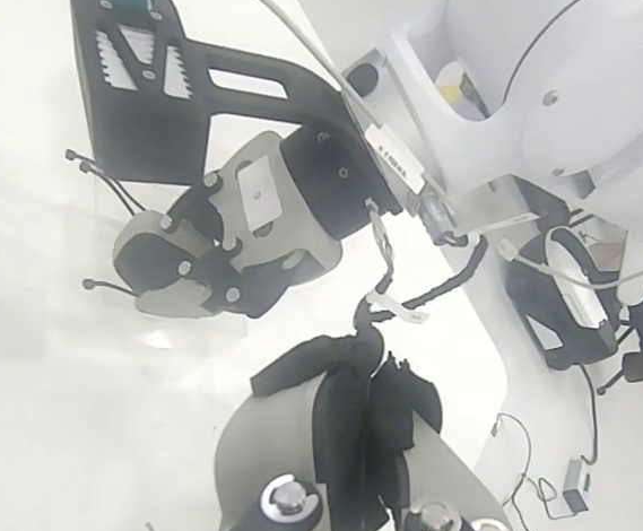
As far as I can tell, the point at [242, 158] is 288 mm from the camera.
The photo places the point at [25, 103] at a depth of 370 mm.
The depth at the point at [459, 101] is 241 mm.
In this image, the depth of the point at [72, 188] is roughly 360 mm.
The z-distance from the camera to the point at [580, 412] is 2428 mm.
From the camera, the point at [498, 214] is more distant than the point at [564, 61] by 50 mm.
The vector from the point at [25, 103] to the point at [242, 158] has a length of 168 mm.
